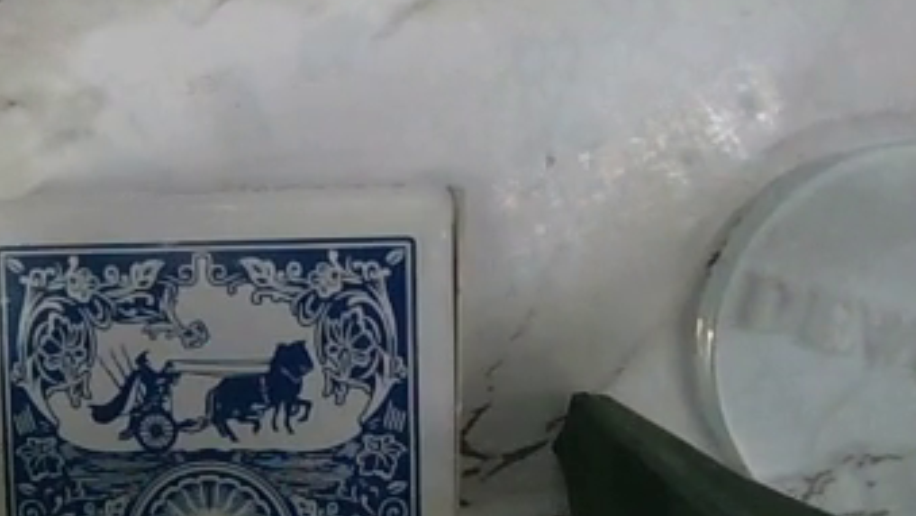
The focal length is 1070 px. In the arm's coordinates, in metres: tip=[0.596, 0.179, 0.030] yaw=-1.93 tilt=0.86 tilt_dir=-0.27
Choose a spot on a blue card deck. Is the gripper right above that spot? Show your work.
Blue card deck: pixel (209, 376)
Spot straight below the gripper: (261, 427)
Gap right in the image ≈ -0.005 m
Gap up in the image ≈ 0.008 m
Image right, in the arm's axes = (cos(yaw), sin(yaw)) = (cos(-1.93), sin(-1.93)) = (-0.352, -0.936)
Image up, in the arm's axes = (-sin(yaw), cos(yaw)) = (0.936, -0.352)
Move = gap right × image right + gap up × image up = -0.005 × (-0.352, -0.936) + 0.008 × (0.936, -0.352) = (0.009, 0.002) m
Target = tip + move = (0.596, 0.179) + (0.009, 0.002) = (0.605, 0.181) m
Distance to move = √(0.009² + 0.002²) = 0.009 m
Lined up (within 0.02 m)? 0.009 < 0.02, so yes
